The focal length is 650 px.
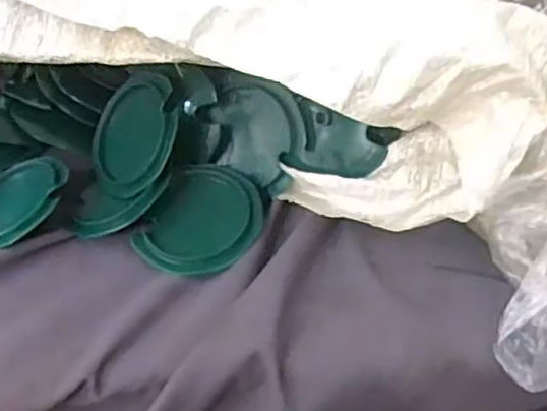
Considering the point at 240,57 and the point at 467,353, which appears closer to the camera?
the point at 240,57

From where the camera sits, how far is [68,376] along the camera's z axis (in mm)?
309

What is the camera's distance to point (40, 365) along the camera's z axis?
0.312m

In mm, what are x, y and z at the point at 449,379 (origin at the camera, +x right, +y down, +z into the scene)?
(85, 87, 326)

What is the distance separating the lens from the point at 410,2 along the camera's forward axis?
295 mm

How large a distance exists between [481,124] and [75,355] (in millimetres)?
223

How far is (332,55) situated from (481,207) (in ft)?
0.317

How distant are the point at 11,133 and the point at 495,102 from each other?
0.958ft

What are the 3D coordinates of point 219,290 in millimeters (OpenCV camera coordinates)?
(-30, 45, 341)

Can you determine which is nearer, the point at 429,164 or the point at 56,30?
the point at 56,30

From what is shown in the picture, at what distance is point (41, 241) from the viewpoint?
37.0 centimetres

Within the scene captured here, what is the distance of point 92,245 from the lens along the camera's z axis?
37.0cm

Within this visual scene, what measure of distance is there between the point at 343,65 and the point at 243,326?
0.131 m

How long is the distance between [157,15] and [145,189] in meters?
0.115

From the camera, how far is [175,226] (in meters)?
0.375

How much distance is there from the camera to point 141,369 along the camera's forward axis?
1.031 ft

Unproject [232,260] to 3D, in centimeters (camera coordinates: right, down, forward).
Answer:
(-2.4, 3.1, 35.7)

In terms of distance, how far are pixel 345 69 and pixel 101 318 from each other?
176 millimetres

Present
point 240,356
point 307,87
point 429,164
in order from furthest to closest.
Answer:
point 429,164, point 240,356, point 307,87

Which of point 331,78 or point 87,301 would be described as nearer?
point 331,78

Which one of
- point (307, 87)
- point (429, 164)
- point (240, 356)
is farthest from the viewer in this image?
point (429, 164)

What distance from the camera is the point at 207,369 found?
1.024 ft

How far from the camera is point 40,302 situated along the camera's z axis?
0.342 meters
